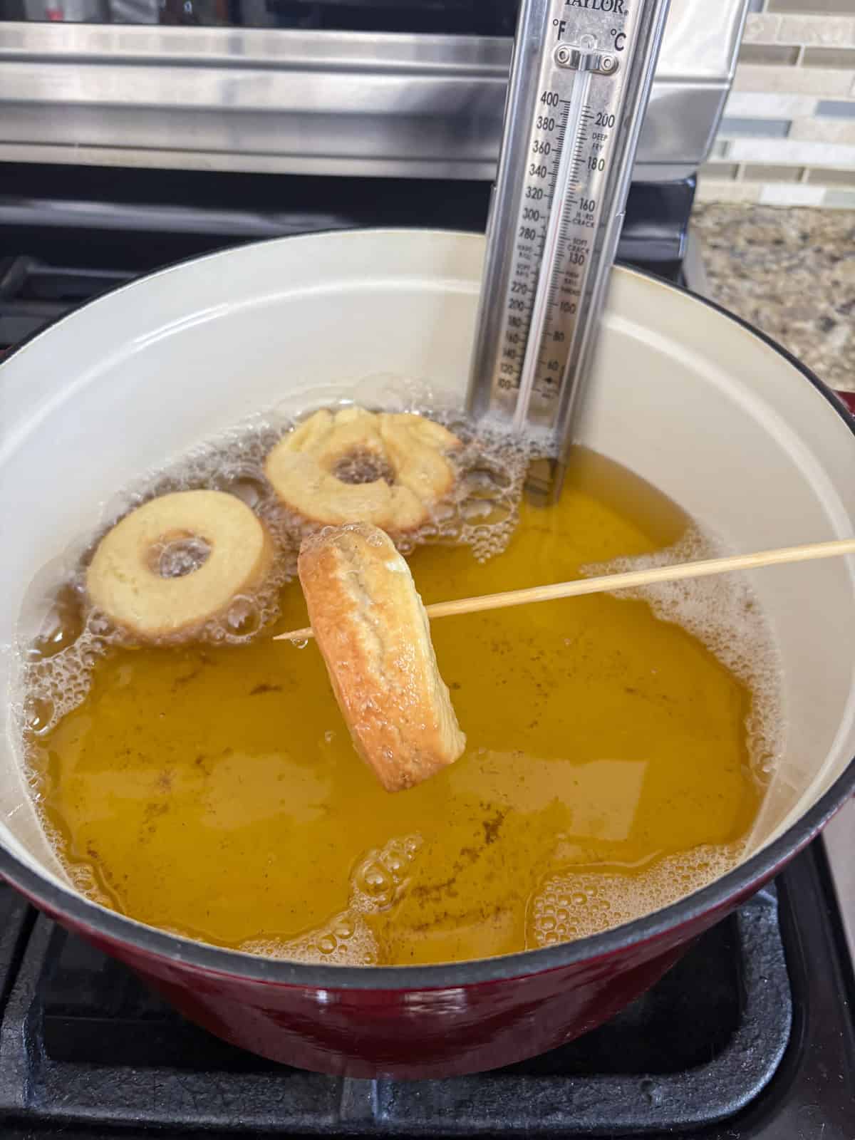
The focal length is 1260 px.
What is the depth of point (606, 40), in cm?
35.9
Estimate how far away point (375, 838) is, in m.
0.37
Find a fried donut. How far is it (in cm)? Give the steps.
Pixel: (380, 655)
Edge pixels: (334, 527), (421, 780)
Apparent size = sqrt((421 - 334)**2 + (780 - 527)**2) = 268 px
Actual size ~ 7.2 cm
Distance from the camera = focal length * actual size / apparent size = 1260 * 7.2 / 268 = 33.9 cm
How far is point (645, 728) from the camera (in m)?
0.40
